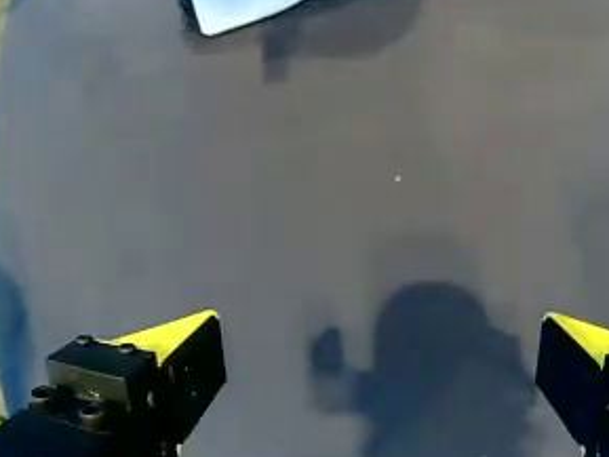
the surface at (x=401, y=436) depth:
25.3cm
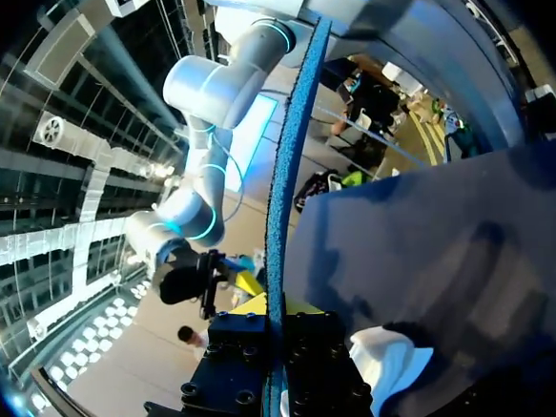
the insole seen at (x=284, y=192) depth:
7.1cm
